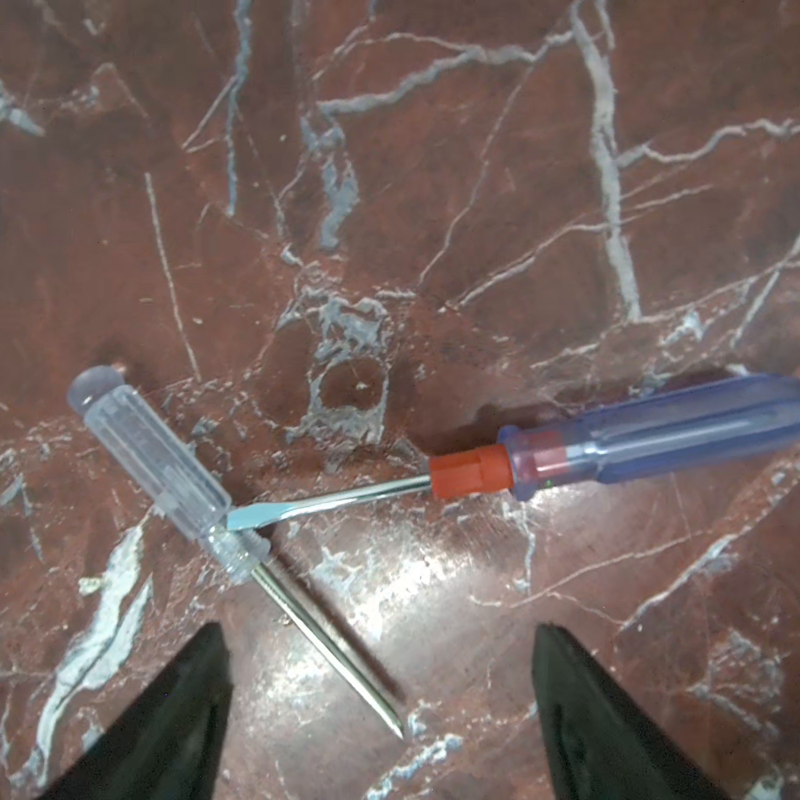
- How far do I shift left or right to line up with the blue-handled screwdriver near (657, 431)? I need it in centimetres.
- right: 7cm
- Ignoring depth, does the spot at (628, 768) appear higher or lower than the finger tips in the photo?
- lower
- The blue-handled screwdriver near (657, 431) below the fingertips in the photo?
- no
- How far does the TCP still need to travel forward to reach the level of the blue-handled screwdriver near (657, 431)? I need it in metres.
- 0.04m
